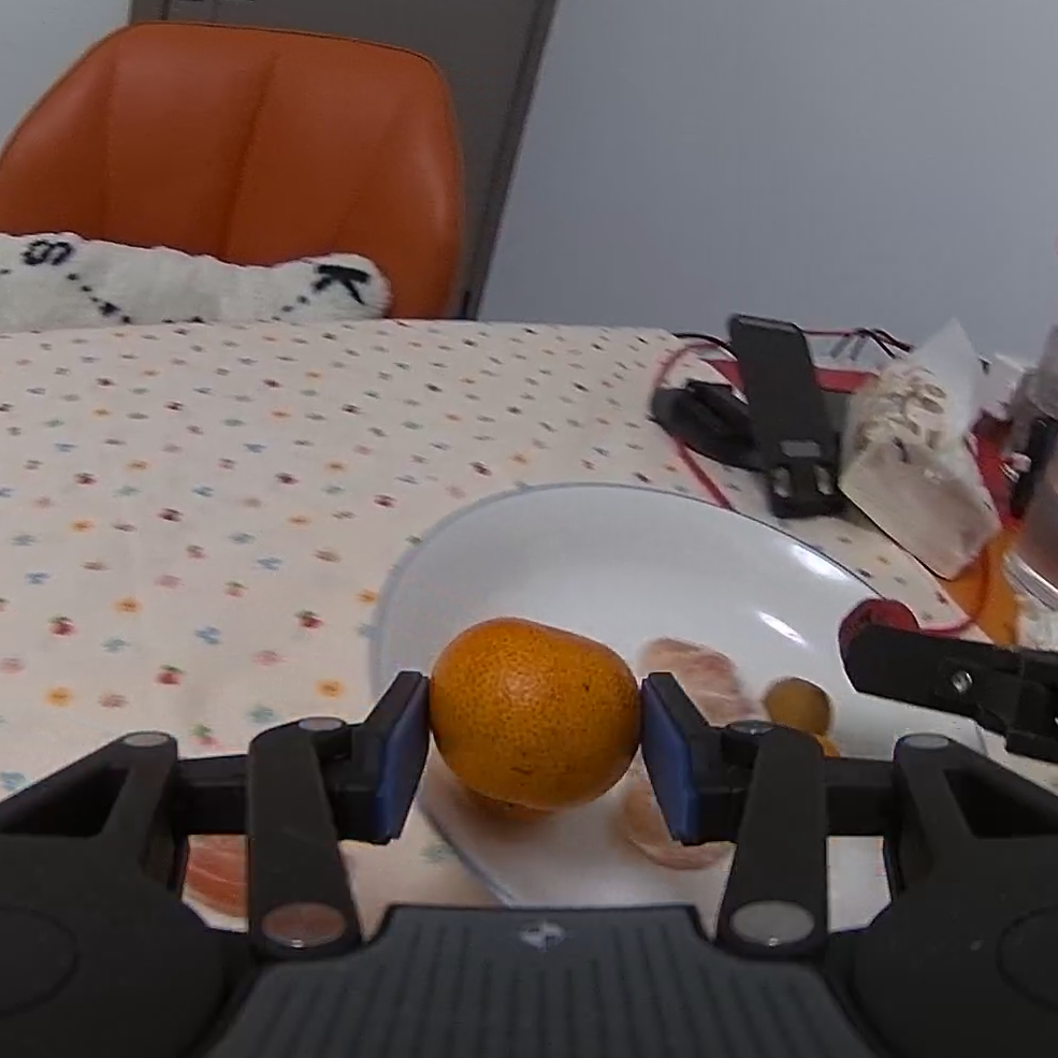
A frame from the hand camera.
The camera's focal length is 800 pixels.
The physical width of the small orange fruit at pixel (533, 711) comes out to 3.9 cm.
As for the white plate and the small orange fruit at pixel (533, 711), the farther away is the white plate.
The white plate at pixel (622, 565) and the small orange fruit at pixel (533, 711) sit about 17.4 cm from each other.
